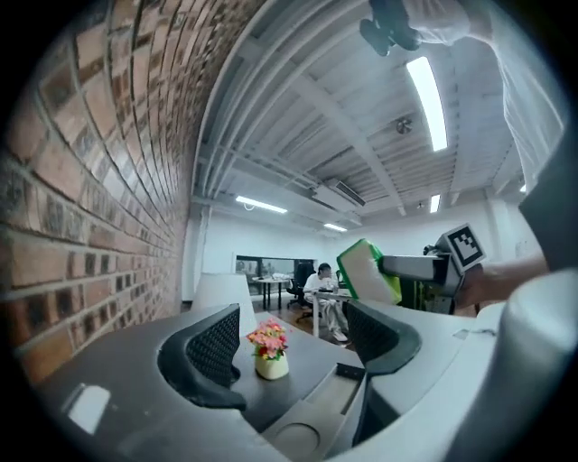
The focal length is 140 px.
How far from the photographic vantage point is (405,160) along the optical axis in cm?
189.8

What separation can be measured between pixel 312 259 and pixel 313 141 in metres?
4.234

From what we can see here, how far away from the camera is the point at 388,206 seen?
11.878 feet

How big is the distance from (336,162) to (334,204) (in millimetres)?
1119

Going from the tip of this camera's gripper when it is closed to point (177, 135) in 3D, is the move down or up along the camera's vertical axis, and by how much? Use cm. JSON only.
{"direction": "up", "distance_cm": 59.0}

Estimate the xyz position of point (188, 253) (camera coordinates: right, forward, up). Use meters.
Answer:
(-2.531, 2.898, -0.508)

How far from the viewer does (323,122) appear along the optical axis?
1545 millimetres

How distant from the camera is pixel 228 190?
3.239m

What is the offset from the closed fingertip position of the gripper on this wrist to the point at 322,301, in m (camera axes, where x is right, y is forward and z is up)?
(0.529, 2.002, -1.109)

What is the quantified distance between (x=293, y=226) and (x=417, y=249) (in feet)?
12.656

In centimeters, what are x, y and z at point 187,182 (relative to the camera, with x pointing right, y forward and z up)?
(-136.4, 149.2, 66.1)

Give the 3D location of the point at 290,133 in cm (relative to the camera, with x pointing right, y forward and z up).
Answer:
(-0.6, 177.9, 147.7)

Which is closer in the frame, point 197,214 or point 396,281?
point 396,281

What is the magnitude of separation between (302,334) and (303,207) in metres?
3.440

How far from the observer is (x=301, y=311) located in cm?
291.4

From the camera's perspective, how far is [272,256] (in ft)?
13.985

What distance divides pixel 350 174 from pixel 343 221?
2.515 m

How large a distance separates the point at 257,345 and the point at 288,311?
2.924 meters

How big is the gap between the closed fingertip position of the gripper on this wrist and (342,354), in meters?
0.624

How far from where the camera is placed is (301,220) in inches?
177.03

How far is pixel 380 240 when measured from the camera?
3.974 m

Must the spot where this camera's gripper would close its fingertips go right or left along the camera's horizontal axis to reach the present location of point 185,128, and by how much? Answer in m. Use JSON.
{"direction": "left", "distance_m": 0.672}

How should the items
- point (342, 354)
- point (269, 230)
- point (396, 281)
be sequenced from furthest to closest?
point (269, 230), point (342, 354), point (396, 281)

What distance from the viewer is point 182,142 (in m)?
0.679

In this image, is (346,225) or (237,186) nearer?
(237,186)

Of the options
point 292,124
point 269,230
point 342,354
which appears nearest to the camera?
point 342,354
